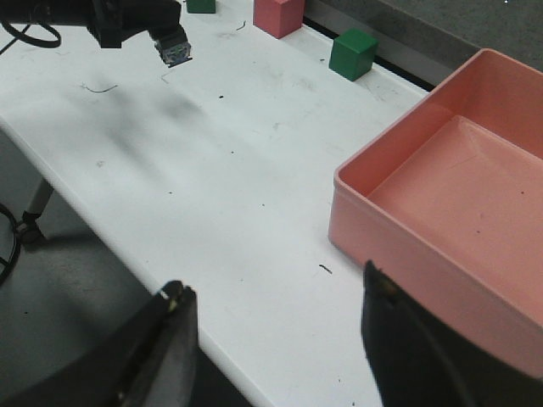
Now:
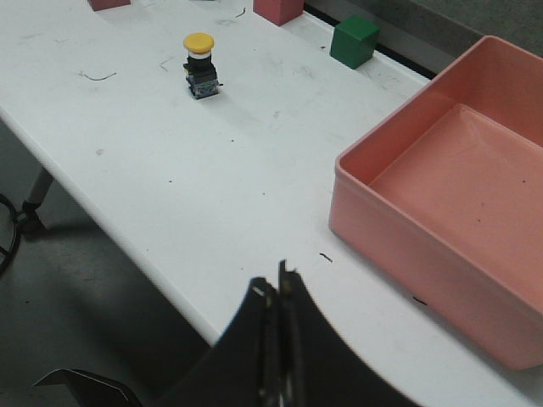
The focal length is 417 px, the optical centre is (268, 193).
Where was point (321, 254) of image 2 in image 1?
[320, 266]
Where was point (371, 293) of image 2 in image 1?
hidden
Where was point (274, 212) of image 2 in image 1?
[274, 223]
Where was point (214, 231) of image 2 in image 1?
[213, 242]
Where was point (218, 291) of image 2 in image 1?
[217, 303]
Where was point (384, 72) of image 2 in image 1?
[383, 84]
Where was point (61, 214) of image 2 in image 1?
[61, 224]
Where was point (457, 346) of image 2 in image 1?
hidden
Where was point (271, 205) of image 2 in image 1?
[271, 217]
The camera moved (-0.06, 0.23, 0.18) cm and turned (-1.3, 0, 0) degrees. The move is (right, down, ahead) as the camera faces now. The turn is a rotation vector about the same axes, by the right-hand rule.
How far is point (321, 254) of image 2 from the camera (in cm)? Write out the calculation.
In image 1: (320, 266)
Lens distortion: small
With the camera's turn undone = (320, 266) rotated by (1.3, 0, 0) degrees = (320, 256)
Disparity in y = 256 − 254 = 2 px, too small to triangulate
Estimated depth ≈ 43.5 cm
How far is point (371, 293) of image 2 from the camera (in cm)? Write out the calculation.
In image 1: hidden, so can't triangulate
Estimated depth ≈ 41.2 cm
